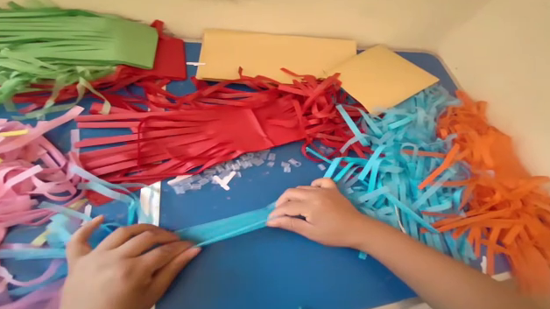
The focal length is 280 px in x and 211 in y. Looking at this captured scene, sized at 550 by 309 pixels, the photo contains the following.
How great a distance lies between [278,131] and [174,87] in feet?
0.652

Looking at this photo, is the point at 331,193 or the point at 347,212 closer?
the point at 347,212

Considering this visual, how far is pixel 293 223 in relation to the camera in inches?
13.46

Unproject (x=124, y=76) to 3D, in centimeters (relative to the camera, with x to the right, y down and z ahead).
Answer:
(-21.3, -15.2, 42.4)

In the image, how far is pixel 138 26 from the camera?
0.463 metres

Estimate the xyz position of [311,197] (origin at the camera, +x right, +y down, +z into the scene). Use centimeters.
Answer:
(4.6, 6.8, 33.8)

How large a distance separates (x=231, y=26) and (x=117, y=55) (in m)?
0.203

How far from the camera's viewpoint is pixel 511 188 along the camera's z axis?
1.274ft

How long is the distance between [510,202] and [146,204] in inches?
19.92

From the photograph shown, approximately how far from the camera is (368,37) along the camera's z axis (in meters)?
0.548

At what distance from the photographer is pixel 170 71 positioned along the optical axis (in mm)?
462

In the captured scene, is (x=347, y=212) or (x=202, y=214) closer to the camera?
(x=347, y=212)

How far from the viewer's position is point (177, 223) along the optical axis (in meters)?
0.370

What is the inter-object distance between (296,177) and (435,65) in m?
0.535

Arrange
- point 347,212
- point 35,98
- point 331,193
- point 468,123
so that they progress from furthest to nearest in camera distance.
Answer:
point 468,123 > point 35,98 > point 331,193 > point 347,212

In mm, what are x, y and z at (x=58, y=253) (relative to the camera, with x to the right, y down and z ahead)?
(-212, 129, 327)

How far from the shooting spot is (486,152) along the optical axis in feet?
1.327

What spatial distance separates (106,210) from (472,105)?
0.649m

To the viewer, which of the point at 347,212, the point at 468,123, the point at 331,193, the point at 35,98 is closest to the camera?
the point at 347,212

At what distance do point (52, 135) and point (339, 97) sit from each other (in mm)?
416

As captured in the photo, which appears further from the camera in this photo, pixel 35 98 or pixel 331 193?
pixel 35 98

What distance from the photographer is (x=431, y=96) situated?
0.486 meters

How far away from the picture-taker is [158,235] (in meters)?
0.322
